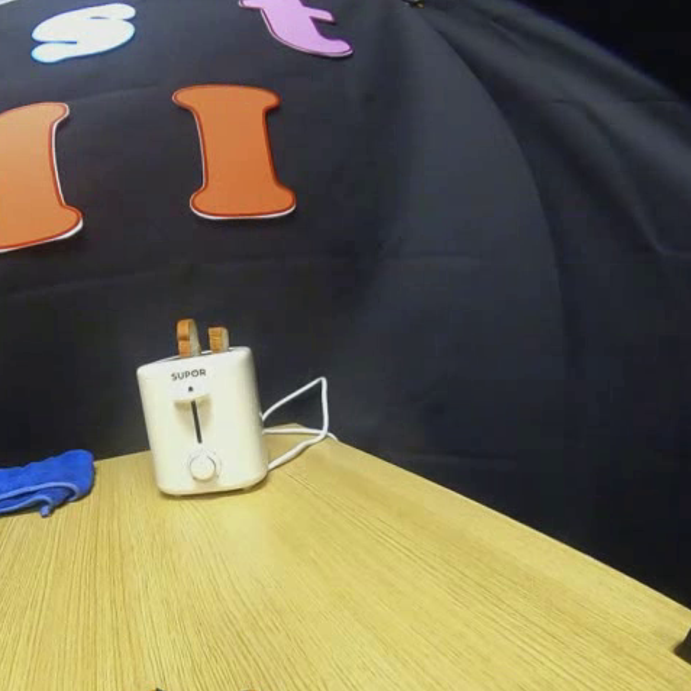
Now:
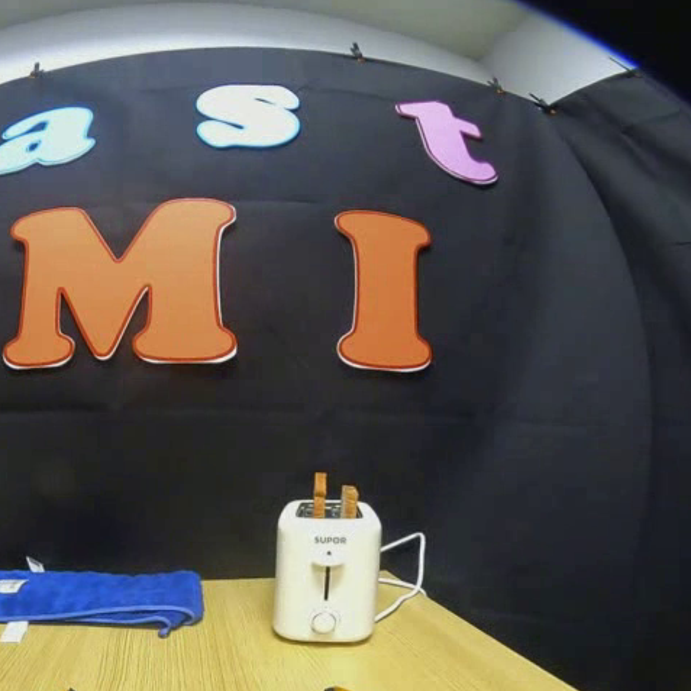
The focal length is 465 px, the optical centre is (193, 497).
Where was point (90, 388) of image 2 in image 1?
out of view
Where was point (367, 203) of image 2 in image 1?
[206, 79]
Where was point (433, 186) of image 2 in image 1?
[281, 60]
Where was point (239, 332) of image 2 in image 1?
[84, 206]
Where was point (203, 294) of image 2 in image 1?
[42, 181]
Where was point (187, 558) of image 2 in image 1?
[84, 440]
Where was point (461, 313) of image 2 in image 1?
[324, 164]
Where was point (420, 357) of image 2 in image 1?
[283, 202]
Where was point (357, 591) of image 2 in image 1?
[233, 428]
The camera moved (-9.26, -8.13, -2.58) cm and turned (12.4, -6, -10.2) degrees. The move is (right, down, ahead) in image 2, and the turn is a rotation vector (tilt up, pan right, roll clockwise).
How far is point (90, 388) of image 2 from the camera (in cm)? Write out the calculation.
Match in image 1: out of view, so can't triangulate
Depth ≈ 69.1 cm
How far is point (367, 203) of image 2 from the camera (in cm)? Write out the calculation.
Match in image 1: (206, 79)
Lens distortion: too large to triangulate
Depth ≈ 59.7 cm
